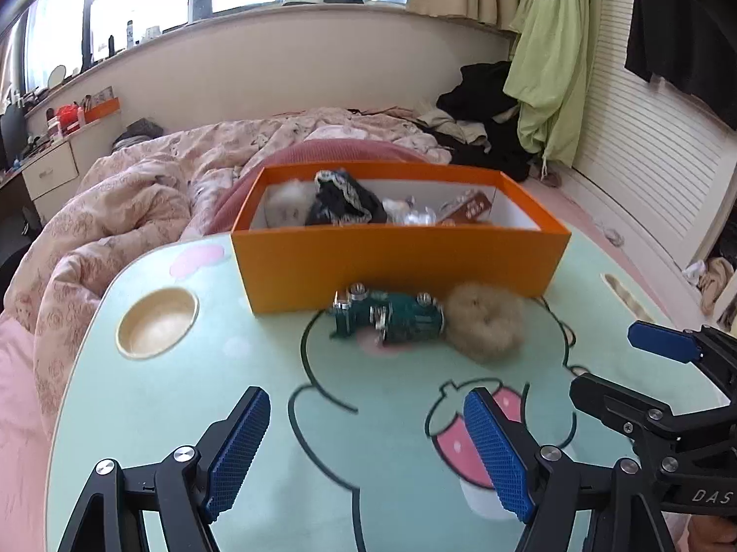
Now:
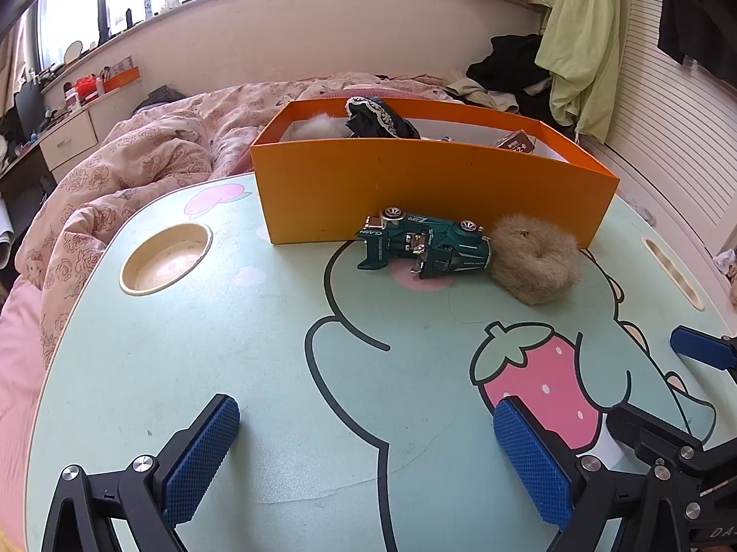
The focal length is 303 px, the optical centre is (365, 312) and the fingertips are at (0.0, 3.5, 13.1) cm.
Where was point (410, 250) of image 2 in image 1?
[373, 324]
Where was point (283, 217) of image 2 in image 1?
[262, 293]
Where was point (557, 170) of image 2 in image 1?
[508, 238]
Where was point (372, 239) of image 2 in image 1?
[340, 314]
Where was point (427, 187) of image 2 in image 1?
[387, 265]
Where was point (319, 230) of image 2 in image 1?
[294, 303]
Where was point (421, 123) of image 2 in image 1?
[386, 184]
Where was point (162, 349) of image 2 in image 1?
[165, 414]
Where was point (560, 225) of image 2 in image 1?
[511, 287]
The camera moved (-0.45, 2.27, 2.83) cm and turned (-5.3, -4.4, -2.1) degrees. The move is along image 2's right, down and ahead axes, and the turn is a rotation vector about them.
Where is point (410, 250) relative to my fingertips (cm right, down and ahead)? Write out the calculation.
Match in image 1: (373, 324)
Lens distortion: small
With the camera's turn undone = (373, 324) rotated by (5.3, 4.4, 2.1) degrees = (396, 297)
Disparity in y = 297 - 250 = 47 px
Pixels from centre = 297 - 312 = -15 px
Depth = (focal length × move down - pixels from centre × move ahead) / disparity = (303 × 2.27 - (-15) × 2.83) / 47 = (687.81 - (-42.45)) / 47 = 730.26 / 47 = 15.5 cm
Right of the camera = (x - centre x) × depth / focal length = (410 - 365) × 15.5 / 303 = 2.3 cm
Down from the camera = (y - centre y) × depth / focal length = (250 - 312) × 15.5 / 303 = -3.2 cm
From the fingertips = (right, down, depth) - fingertips = (2.3, -3.2, 15.5) - (0.0, 3.5, 13.1) = (2.3, -6.7, 2.4) cm
If I closed now, would that point be between the fingertips? no
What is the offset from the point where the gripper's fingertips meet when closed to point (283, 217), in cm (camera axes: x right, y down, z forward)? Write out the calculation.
Match in image 1: (262, 293)
Lens distortion: too large to triangulate
Estimated depth ≈ 16.7 cm
Right of the camera ≈ -4.8 cm
Down from the camera ≈ -5.6 cm
From the fingertips = (right, down, depth) - fingertips = (-4.8, -5.6, 16.7) - (0.0, 3.5, 13.1) = (-4.8, -9.1, 3.6) cm
If I closed now, would that point be between the fingertips? no
